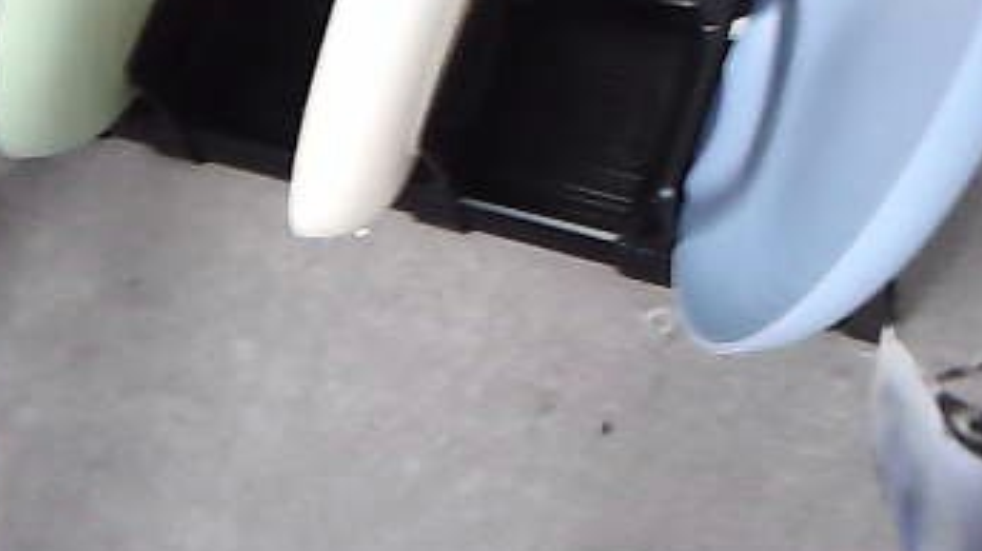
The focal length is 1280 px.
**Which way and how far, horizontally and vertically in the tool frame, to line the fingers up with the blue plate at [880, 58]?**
Move 140 mm to the right and 47 mm down.

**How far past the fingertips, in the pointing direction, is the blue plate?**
276 mm in the pointing direction.

